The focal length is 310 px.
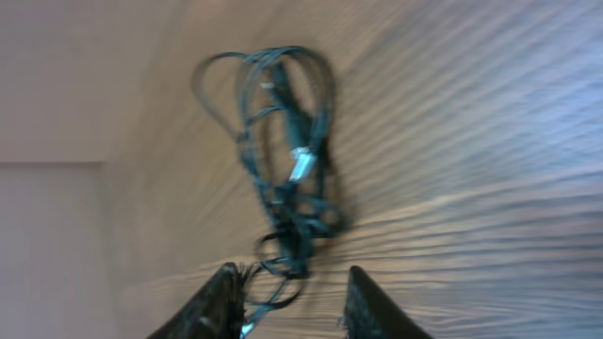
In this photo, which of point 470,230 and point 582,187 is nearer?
point 582,187

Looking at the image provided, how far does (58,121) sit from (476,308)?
82.0 cm

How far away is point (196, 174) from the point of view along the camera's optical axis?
17.52 inches

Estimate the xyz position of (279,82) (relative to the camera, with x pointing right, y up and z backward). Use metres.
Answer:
(-0.018, 0.079, -0.282)

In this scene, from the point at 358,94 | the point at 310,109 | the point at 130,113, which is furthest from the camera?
the point at 130,113

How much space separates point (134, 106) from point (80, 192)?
1.466 feet

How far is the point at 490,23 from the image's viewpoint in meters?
0.164

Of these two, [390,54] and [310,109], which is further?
[310,109]

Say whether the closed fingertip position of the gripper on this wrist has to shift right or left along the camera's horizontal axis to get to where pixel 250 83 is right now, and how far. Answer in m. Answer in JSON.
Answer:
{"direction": "left", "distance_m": 0.053}

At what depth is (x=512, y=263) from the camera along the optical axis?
0.164m

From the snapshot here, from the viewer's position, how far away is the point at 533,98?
0.501ft

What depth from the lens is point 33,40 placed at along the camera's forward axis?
1.493ft

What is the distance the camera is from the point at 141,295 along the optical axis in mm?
705

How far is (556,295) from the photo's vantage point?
0.494 ft

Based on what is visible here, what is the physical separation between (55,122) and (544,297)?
0.857m

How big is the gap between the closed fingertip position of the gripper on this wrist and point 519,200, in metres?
0.134

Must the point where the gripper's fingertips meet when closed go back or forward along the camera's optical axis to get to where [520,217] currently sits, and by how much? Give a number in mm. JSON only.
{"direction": "forward", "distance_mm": 65}

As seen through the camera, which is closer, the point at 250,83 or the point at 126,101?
the point at 250,83

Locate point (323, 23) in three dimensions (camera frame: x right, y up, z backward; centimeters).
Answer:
(2.0, 12.0, -25.2)

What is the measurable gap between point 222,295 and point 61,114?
766 millimetres

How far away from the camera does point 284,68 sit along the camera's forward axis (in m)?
0.286

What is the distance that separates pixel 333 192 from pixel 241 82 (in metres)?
0.175

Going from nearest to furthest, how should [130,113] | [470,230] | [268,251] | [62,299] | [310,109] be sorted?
[470,230]
[310,109]
[268,251]
[130,113]
[62,299]

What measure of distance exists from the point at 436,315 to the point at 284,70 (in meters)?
0.231

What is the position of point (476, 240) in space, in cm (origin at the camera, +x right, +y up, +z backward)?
(10.3, -4.2, -17.6)

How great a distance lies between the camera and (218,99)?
385mm

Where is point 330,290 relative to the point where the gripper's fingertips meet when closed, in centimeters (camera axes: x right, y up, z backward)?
(2.7, -7.1, -16.9)
